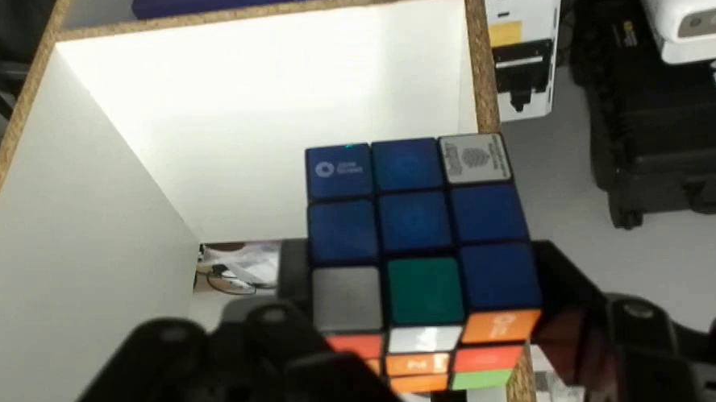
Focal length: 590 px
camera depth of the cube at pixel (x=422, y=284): 14.4 cm
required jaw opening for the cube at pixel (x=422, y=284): 5.9 cm
